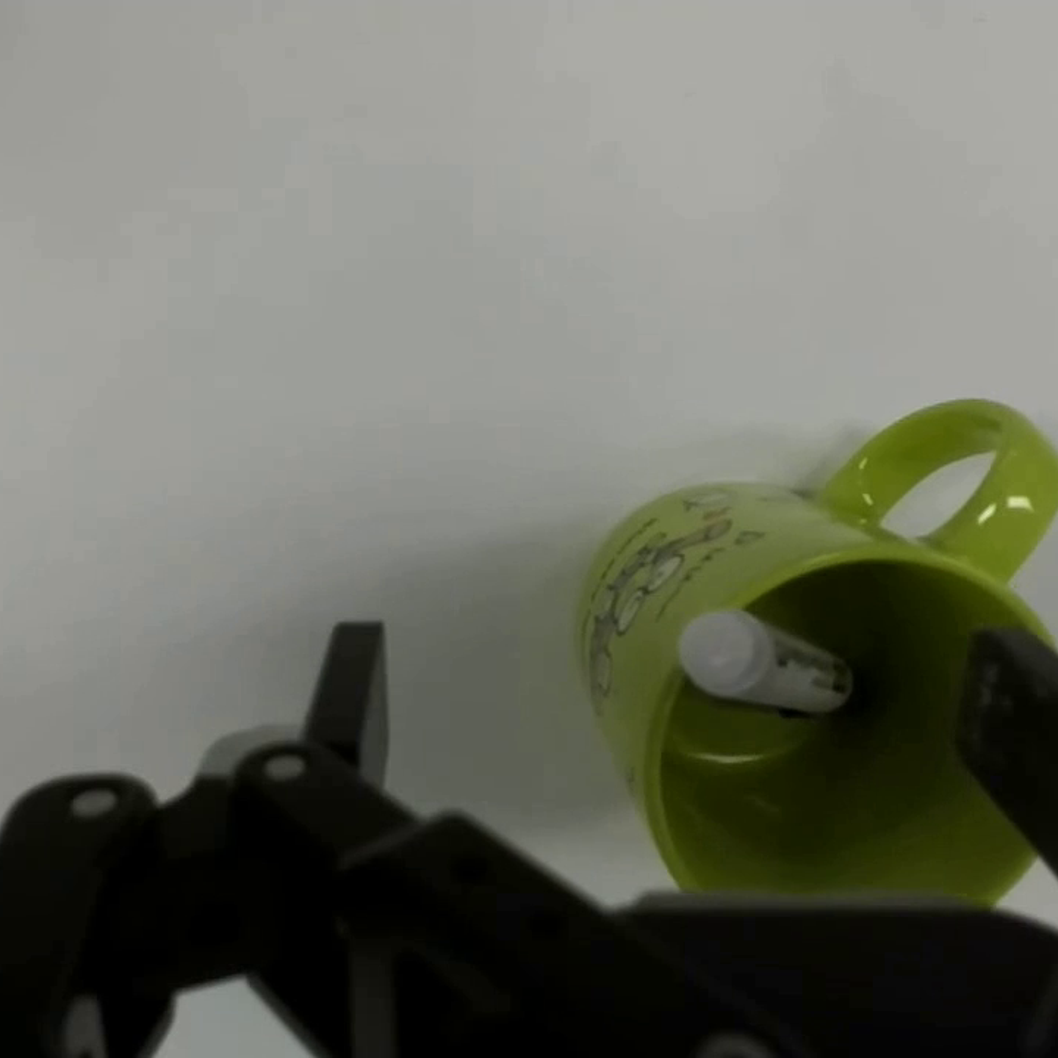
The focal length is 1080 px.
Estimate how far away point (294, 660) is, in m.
0.297
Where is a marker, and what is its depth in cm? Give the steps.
Pixel: (757, 666)
Endpoints: (746, 703), (782, 630)
Span in the image = √((782 − 746)² + (703 − 630)²) = 81 px
Physical span ≈ 1.4 cm
Distance from the camera = focal length × physical span ÷ span in the image = 1080 × 1.4 ÷ 81 = 18.7 cm
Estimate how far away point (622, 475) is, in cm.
29.2
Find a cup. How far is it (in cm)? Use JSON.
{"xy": [829, 803], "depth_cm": 26.9}
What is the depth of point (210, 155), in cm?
27.0
